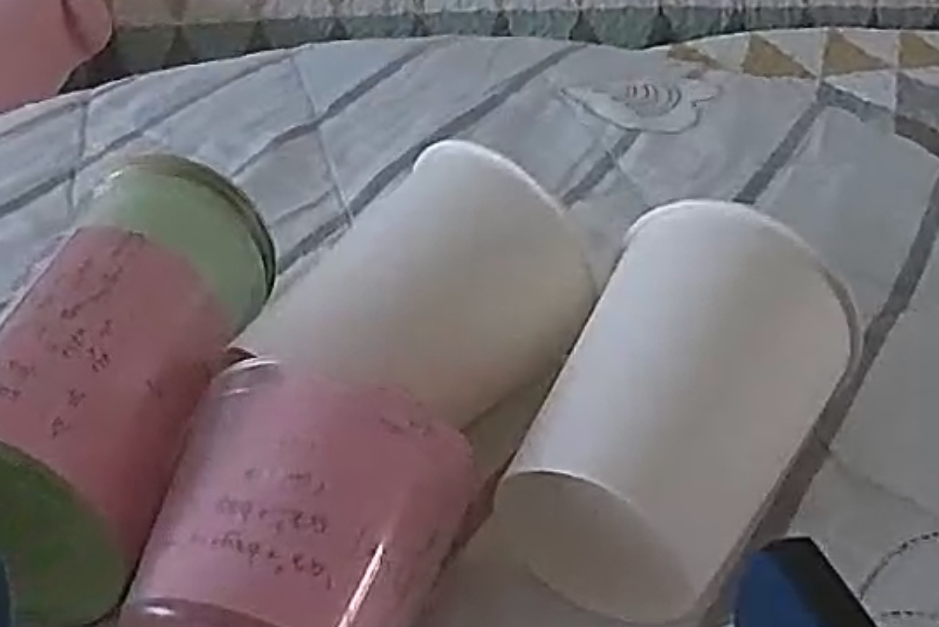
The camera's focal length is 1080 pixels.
Using pixel coordinates with the origin at the top-left corner, does the pink cup seen at <313, 519> have a smaller x value than the white cup seen at <700, 378>? yes
If a laser dot intended for the pink cup seen at <313, 519> fell on the white cup seen at <700, 378>, would the dot be off to the right or left of where it should be? right
